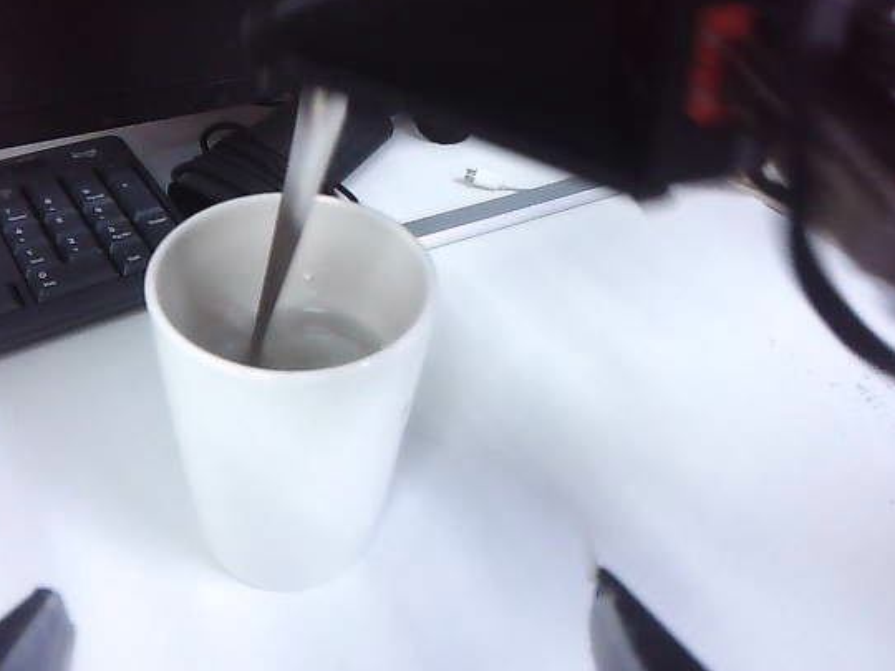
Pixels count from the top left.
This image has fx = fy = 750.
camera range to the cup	183 mm
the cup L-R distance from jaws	Left: 17 mm
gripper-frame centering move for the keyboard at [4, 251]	Left: 172 mm, down: 67 mm
